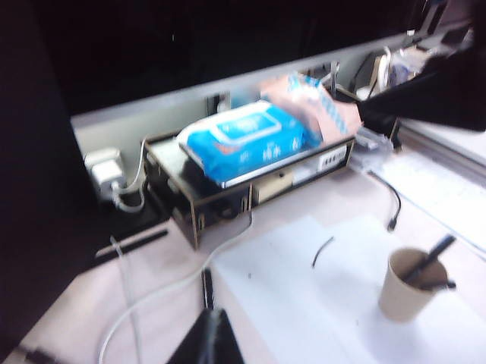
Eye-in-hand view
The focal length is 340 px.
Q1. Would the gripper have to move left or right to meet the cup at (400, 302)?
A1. right

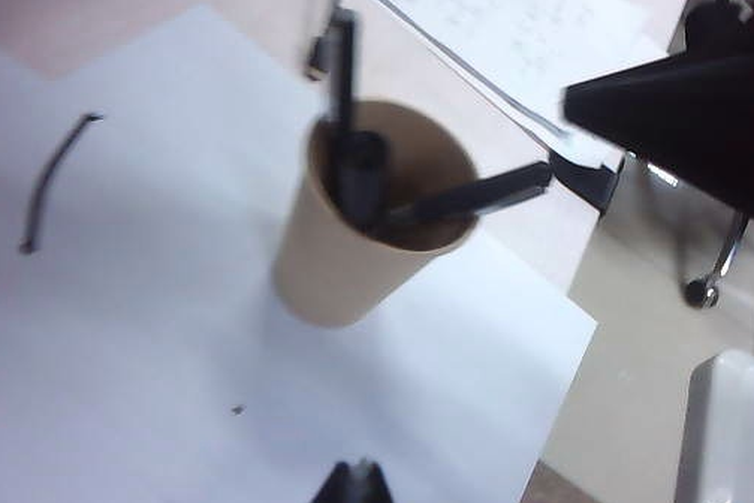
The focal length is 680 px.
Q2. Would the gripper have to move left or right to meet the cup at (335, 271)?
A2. left

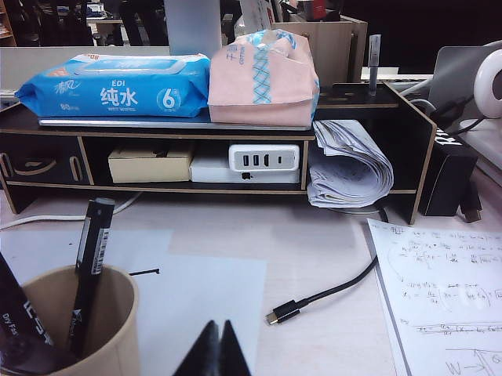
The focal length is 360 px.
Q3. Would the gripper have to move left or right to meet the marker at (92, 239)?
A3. left

